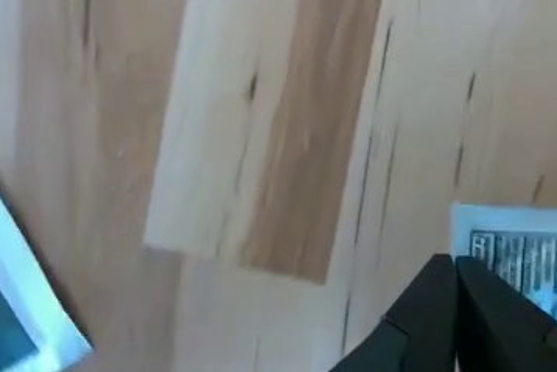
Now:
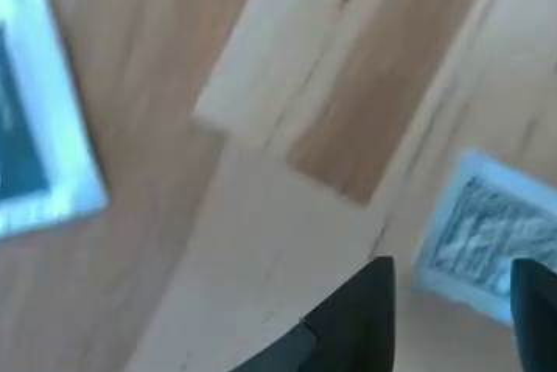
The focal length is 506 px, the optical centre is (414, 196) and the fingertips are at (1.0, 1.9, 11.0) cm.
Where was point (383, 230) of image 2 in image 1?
[349, 299]
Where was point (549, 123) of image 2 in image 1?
[477, 149]
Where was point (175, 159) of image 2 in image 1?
[140, 290]
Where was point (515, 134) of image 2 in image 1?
[449, 170]
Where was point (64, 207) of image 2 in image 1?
[54, 362]
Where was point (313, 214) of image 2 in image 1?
[279, 302]
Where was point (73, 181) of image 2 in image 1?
[55, 337]
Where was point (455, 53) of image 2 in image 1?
[366, 112]
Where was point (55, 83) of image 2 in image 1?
[17, 254]
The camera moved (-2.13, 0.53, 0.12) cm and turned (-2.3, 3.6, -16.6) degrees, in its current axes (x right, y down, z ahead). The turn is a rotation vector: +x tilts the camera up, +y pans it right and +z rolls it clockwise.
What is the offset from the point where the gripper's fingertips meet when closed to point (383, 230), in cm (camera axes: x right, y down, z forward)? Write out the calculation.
Match in image 1: (349, 299)
Lens distortion: small
With the camera's turn undone = (349, 299) rotated by (2.3, -3.6, 16.6) degrees = (293, 252)
Disparity in x = 293 - 383 = -90 px
Pixels from centre = 293 - 414 = -121 px
Depth = (focal length * move right - pixels from centre * move ahead) / disparity = (506 * (-2.13) - (-121) * 0.12) / (-90) = (-1077.78 - (-14.52)) / (-90) = -1063.26 / (-90) = 11.8 cm
Right of the camera = (x - centre x) * depth / focal length = (383 - 414) * 11.8 / 506 = -0.7 cm
Down from the camera = (y - centre y) * depth / focal length = (230 - 196) * 11.8 / 506 = 0.8 cm
From the fingertips = (right, down, depth) - fingertips = (-0.7, 0.8, 11.8) - (1.0, 1.9, 11.0) = (-1.7, -1.1, 0.8) cm
Between the fingers? maybe
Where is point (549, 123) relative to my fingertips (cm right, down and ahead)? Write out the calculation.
Match in image 1: (477, 149)
Lens distortion: small
With the camera's turn undone = (477, 149) rotated by (2.3, -3.6, 16.6) degrees = (459, 144)
Disparity in x = 459 - 549 = -90 px
Pixels from centre = 459 - 414 = 45 px
Depth = (focal length * move right - pixels from centre * move ahead) / disparity = (506 * (-2.13) - 45 * 0.12) / (-90) = (-1077.78 - 5.4) / (-90) = -1083.18 / (-90) = 12.0 cm
Right of the camera = (x - centre x) * depth / focal length = (549 - 414) * 12.0 / 506 = 3.2 cm
Down from the camera = (y - centre y) * depth / focal length = (123 - 196) * 12.0 / 506 = -1.7 cm
From the fingertips = (right, down, depth) - fingertips = (3.2, -1.7, 12.0) - (1.0, 1.9, 11.0) = (2.2, -3.6, 1.0) cm
Between the fingers? no
